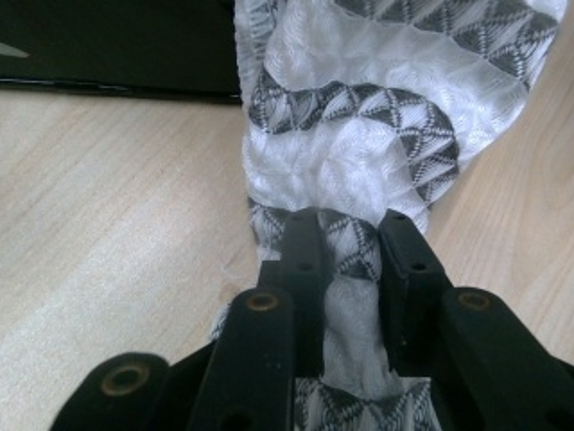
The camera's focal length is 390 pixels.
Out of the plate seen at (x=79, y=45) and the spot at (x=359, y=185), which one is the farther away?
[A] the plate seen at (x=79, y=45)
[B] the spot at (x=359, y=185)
[A]
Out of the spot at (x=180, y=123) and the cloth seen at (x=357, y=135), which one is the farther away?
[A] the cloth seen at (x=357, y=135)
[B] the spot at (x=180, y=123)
[B]
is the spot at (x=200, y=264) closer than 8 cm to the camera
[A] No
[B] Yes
[A]
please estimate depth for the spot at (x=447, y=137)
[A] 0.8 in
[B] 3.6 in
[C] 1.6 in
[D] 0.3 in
[B]
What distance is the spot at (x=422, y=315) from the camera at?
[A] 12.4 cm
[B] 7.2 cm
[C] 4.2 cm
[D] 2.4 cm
[B]
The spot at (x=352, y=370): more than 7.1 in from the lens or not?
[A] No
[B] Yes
[A]
